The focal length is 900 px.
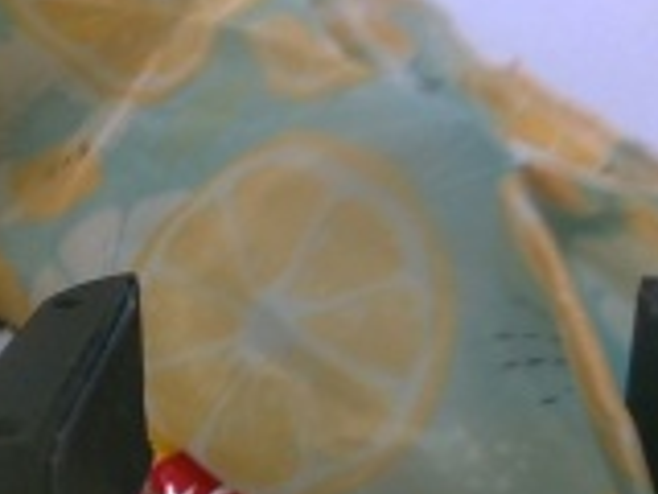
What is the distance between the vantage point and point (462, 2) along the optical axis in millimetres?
286

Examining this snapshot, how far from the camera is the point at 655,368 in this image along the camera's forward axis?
91mm

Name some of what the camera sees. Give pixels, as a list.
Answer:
- cloth (302, 286)

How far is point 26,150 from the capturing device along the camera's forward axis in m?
0.17

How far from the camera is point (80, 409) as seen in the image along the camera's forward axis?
0.07 m

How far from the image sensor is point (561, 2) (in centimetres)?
27.9

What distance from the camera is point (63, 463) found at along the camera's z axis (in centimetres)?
6.8

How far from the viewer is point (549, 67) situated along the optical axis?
262 mm
